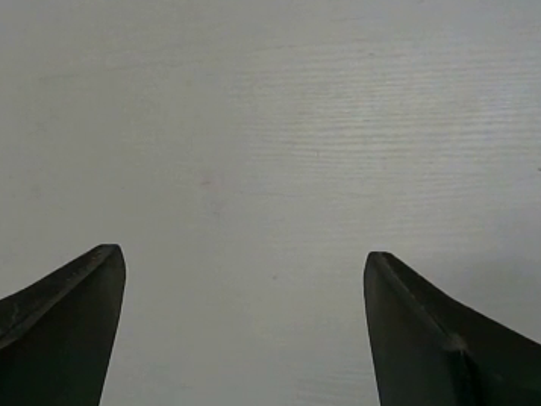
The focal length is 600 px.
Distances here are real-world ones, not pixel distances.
[INFO] range the spot at (162, 188) to the spot at (294, 115): 10.4 centimeters
[INFO] point-to-point distance the spot at (165, 121)–the spot at (355, 65): 13.6 centimeters
[INFO] depth at the spot at (206, 374): 38.0 centimeters
